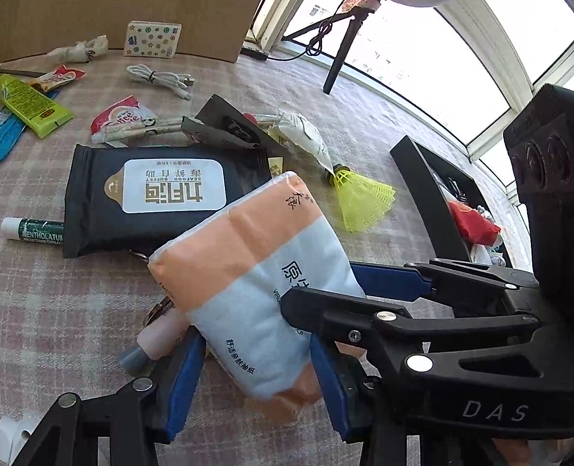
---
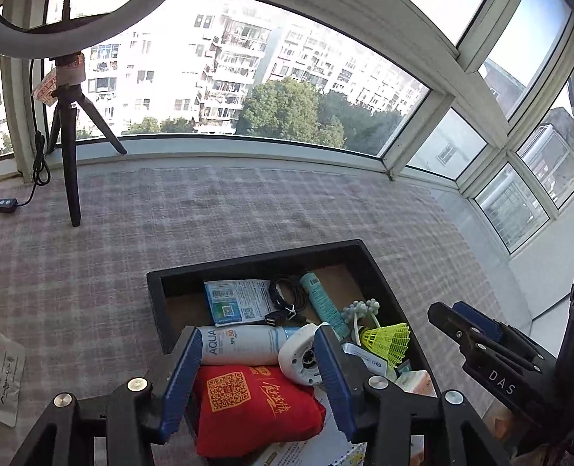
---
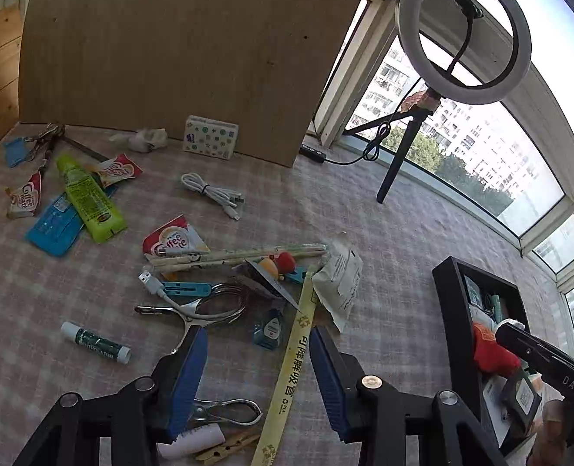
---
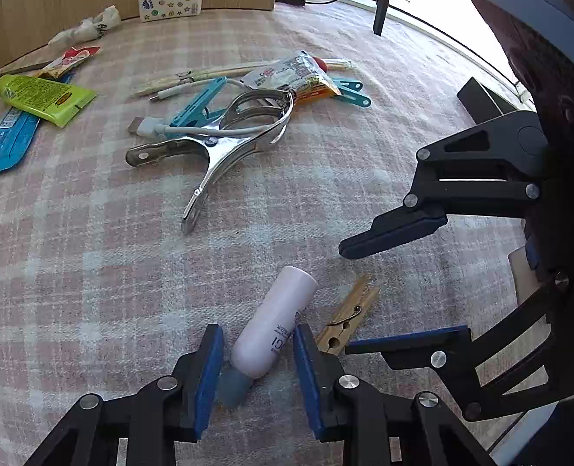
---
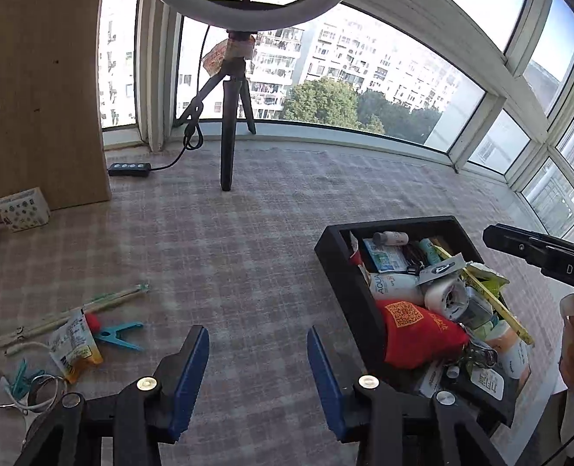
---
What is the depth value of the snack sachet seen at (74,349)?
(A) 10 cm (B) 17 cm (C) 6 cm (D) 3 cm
B
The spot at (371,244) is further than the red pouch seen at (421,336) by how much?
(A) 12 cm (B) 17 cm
A
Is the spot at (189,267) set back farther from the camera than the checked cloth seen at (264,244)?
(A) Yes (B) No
B
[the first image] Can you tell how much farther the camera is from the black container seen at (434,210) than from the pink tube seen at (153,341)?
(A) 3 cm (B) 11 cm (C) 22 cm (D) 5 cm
C
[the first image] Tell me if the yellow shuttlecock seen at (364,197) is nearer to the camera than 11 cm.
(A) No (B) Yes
A
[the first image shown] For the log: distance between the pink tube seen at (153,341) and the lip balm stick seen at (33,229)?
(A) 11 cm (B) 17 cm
A
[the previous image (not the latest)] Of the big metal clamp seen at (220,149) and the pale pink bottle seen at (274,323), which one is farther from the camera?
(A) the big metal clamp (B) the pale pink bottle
A
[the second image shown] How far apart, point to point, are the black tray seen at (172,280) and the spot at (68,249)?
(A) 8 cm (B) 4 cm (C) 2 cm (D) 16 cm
D
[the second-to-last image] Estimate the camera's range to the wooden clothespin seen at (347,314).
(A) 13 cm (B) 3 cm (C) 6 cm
A
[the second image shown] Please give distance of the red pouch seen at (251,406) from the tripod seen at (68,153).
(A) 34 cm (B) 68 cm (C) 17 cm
A
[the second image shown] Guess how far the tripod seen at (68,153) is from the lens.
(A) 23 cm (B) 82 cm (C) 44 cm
A
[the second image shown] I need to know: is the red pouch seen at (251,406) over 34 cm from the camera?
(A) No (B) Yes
A
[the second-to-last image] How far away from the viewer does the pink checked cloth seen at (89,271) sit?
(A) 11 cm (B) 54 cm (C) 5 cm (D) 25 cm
A
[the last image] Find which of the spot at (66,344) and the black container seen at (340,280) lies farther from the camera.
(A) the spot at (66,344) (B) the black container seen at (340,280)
B
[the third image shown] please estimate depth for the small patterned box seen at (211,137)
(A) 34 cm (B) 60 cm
A
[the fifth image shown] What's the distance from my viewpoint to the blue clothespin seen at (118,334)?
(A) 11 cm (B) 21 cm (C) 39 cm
B
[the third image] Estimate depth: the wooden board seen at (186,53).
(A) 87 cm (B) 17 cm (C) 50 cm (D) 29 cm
D
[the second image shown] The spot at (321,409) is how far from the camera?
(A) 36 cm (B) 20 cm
B
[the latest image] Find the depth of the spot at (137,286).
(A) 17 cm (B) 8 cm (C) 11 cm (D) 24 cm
D
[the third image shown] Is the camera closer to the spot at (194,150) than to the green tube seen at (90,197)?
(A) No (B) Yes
A
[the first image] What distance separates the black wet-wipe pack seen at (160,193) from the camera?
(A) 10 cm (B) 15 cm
B
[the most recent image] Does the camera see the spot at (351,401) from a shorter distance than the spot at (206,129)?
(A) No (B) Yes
B
